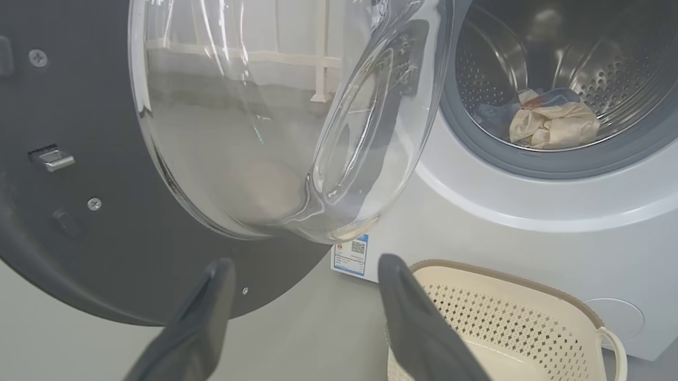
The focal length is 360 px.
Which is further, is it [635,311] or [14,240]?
[635,311]

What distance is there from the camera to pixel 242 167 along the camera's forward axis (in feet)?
0.759

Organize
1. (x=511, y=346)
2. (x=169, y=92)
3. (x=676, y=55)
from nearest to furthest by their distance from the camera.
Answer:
(x=169, y=92), (x=676, y=55), (x=511, y=346)

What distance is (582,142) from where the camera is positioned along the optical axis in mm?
536

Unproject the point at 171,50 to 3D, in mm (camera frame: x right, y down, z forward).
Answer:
(-89, -74, 188)

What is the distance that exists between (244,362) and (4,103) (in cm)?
54.8

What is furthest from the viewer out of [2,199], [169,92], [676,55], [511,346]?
[511,346]

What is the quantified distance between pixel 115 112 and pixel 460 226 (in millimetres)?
512

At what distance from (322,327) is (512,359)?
0.316m

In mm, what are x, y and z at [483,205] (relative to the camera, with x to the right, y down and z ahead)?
(218, 23, 562)

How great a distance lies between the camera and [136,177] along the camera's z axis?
0.642 ft

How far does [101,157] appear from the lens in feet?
0.573

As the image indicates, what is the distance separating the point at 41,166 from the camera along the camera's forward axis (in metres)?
0.151

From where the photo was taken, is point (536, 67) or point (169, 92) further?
point (536, 67)

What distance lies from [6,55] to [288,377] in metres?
0.555

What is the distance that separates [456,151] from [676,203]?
270mm

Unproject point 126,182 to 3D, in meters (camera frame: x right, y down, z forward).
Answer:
(-0.116, -0.004, 0.191)

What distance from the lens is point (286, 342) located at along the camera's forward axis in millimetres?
610

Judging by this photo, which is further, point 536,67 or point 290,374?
point 536,67

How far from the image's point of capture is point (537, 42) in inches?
28.75

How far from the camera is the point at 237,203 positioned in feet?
0.805

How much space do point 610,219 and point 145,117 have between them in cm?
57.0

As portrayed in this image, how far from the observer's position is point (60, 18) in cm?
14.2
